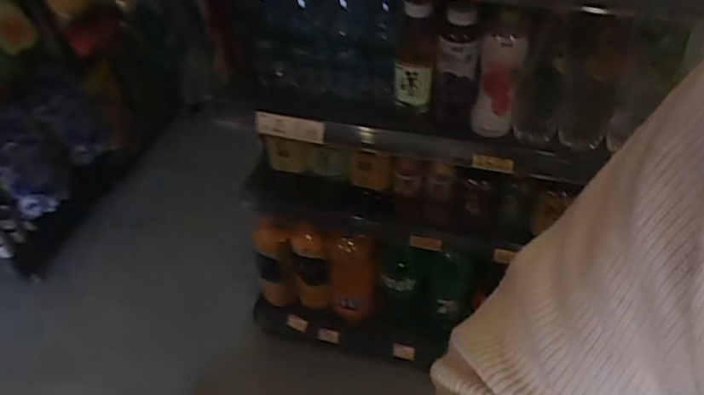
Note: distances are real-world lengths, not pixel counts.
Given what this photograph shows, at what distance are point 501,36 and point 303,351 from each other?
0.927 metres

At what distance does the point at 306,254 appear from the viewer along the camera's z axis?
3.927ft

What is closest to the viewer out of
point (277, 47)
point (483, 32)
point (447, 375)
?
point (447, 375)

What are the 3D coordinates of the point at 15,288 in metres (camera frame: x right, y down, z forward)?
(-0.943, 0.255, 1.529)

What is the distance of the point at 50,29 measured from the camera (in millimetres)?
1455

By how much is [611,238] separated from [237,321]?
1.310m

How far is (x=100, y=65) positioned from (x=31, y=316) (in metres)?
0.738

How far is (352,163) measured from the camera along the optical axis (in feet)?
3.213

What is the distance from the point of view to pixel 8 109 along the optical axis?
1.301 meters

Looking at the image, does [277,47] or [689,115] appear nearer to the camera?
[689,115]

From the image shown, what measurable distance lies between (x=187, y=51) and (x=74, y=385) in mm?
1051

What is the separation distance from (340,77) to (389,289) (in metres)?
0.488

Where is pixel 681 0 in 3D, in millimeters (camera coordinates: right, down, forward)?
(370, -222, 613)

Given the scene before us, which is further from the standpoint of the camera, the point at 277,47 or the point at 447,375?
the point at 277,47

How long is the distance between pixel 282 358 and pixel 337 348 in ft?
0.493

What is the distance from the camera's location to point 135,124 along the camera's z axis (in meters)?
1.703

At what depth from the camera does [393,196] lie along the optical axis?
101.1 centimetres

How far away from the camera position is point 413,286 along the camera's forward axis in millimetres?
1139

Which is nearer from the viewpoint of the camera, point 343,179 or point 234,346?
point 343,179

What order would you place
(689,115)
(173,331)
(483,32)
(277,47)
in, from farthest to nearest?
(173,331)
(277,47)
(483,32)
(689,115)

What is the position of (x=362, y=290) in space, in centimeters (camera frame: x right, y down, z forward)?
(2.4, 20.6, 120.3)

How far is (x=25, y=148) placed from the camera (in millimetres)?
1357

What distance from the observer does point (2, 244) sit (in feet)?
4.781
